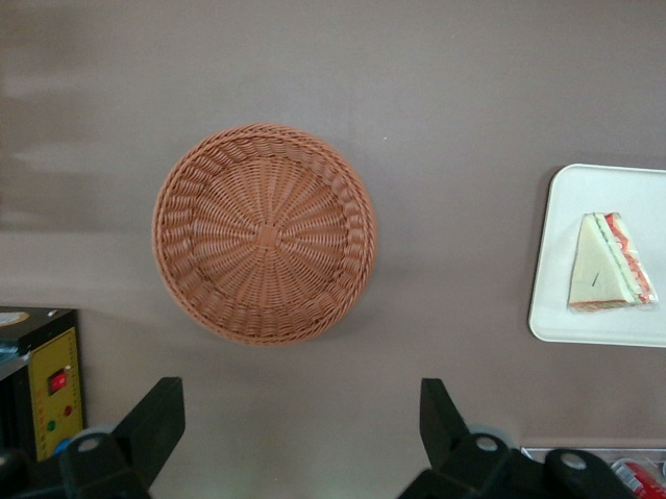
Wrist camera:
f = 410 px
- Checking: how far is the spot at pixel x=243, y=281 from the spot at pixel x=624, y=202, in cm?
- 56.7 cm
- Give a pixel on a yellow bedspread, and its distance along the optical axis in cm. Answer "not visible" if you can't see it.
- not visible
